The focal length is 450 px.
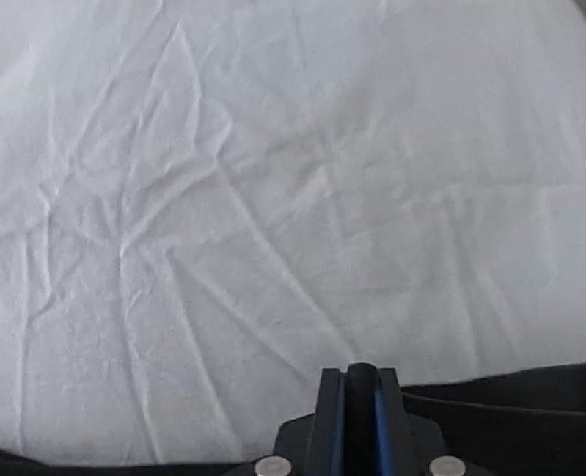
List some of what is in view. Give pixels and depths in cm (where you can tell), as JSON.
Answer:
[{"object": "sheet", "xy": [245, 86], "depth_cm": 20.0}, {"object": "black jeans", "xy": [538, 416]}]

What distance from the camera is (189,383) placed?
0.152 metres

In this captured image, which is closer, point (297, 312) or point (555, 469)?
point (555, 469)

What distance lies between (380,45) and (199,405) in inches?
7.23

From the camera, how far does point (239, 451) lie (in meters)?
0.143

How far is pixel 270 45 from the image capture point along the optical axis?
21.0cm

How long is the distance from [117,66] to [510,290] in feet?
0.685

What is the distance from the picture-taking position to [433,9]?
0.736ft

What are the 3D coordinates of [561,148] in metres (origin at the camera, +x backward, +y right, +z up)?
(-0.190, 0.129, 0.046)

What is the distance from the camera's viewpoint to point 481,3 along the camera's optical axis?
0.751 ft

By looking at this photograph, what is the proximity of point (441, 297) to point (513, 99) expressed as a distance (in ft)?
0.373

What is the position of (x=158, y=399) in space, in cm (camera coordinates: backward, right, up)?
(-15.0, -4.9, -5.6)

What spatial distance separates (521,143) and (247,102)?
0.128 meters

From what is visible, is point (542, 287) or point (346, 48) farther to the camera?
point (346, 48)

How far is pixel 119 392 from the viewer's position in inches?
5.89

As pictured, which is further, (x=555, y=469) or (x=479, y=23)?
(x=479, y=23)

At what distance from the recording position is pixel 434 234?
17.2 cm

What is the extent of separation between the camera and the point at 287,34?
0.214 meters
